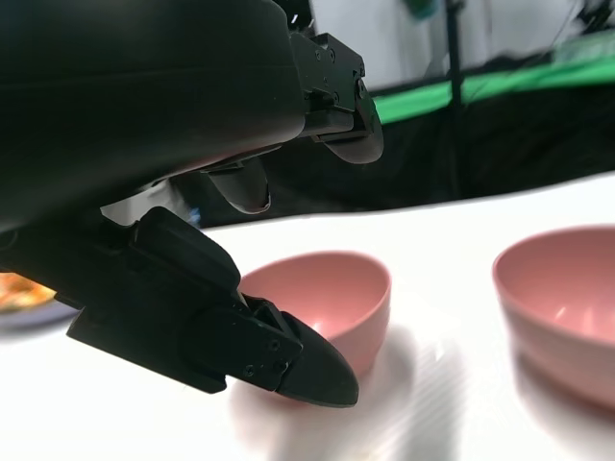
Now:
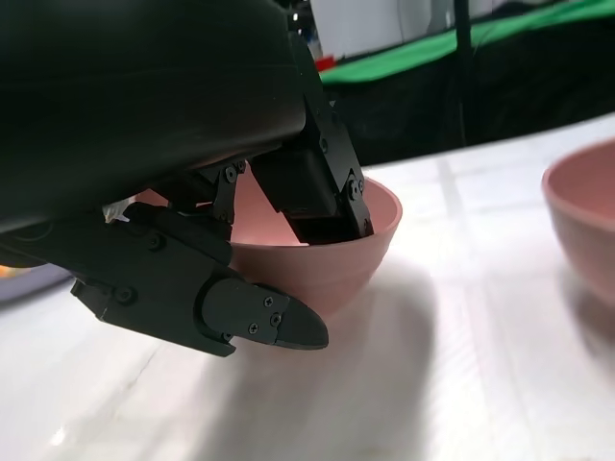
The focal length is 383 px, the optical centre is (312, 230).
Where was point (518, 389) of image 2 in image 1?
[468, 422]
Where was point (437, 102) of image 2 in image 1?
[430, 149]
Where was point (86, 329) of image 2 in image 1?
hidden
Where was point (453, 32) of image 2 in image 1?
[447, 83]
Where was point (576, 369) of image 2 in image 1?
[510, 409]
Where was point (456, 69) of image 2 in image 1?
[449, 121]
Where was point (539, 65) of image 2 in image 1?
[523, 122]
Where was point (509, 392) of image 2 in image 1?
[461, 424]
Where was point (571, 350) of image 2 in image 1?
[509, 394]
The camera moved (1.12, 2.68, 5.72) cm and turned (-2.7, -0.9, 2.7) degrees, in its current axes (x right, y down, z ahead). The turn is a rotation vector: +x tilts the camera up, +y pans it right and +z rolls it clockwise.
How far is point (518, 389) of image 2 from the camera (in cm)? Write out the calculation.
Match in image 1: (468, 422)
Lens distortion: small
Without the rotation = (468, 422) rotated by (2.7, 0.9, -2.7) degrees = (480, 394)
Parallax in x = 480 - 518 = -38 px
Pixels from centre = 480 - 312 = 168 px
Depth = (focal length * move right - pixels from centre * move ahead) / parallax = (383 * 1.12 - 168 * 5.72) / (-38) = (428.96 - 960.96) / (-38) = -532 / (-38) = 14.0 cm
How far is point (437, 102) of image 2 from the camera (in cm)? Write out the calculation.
Match in image 1: (430, 149)
Lens distortion: small
Without the rotation = (430, 149) rotated by (2.7, 0.9, -2.7) degrees = (434, 124)
Parallax in y = 124 - 102 = 22 px
Pixels from centre = 124 - 230 = -106 px
Depth = (focal length * move down - pixels from centre * move ahead) / parallax = (383 * 2.68 - (-106) * 5.72) / 22 = (1026.44 - (-606.32)) / 22 = 1632.76 / 22 = 74.2 cm
